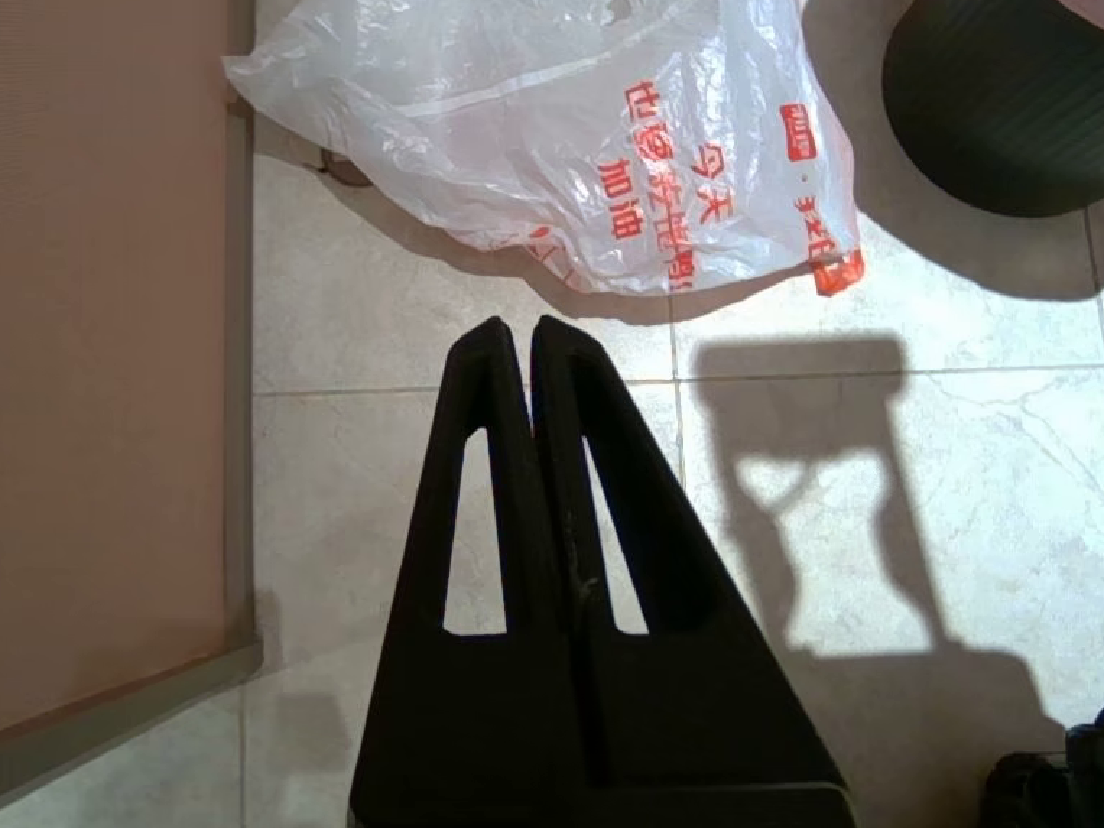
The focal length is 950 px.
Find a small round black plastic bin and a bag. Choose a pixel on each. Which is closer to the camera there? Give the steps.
Small round black plastic bin: pixel (1038, 114), depth ≈ 56.1 cm
Bag: pixel (536, 49), depth ≈ 65.4 cm
Compare the depths: 56.1 < 65.4
Closer: small round black plastic bin
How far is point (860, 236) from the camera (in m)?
0.66
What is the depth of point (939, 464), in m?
0.65
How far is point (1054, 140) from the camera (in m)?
0.57
